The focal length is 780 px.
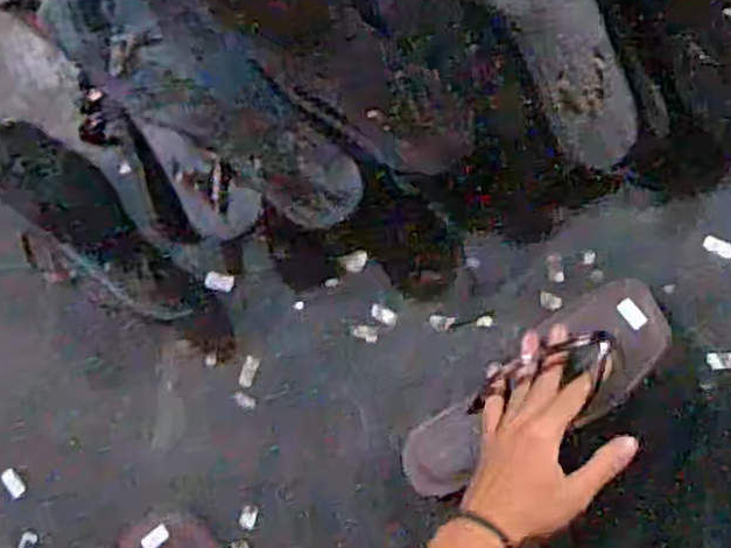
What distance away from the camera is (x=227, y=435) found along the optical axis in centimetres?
69.3

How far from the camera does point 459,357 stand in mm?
640

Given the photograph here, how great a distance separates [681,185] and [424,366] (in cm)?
25.4

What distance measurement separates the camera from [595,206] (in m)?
0.601

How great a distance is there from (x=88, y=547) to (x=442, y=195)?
0.429 metres

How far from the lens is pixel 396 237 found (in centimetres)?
65.5

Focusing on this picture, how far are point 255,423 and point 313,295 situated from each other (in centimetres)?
11.9

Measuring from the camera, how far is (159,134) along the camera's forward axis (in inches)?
25.52

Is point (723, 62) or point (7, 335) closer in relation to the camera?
point (723, 62)

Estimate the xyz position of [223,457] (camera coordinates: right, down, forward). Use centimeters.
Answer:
(-11.4, 15.9, 69.4)

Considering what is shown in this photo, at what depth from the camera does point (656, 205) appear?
58.8 centimetres

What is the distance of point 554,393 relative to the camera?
0.563 meters

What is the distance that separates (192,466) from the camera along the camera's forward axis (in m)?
0.698

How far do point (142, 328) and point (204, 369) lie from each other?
69mm

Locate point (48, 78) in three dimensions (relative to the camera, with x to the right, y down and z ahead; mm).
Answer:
(-273, -171, 803)

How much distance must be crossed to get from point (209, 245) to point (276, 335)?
0.307 feet

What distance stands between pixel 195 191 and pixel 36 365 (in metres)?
0.235

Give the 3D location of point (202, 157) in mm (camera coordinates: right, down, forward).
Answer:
(-115, -85, 643)

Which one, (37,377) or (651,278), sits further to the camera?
(37,377)

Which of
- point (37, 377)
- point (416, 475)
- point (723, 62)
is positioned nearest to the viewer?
point (723, 62)

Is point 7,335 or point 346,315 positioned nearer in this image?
point 346,315

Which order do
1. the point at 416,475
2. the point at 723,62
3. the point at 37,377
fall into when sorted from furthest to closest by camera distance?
the point at 37,377
the point at 416,475
the point at 723,62

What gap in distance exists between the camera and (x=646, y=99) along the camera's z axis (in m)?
0.567
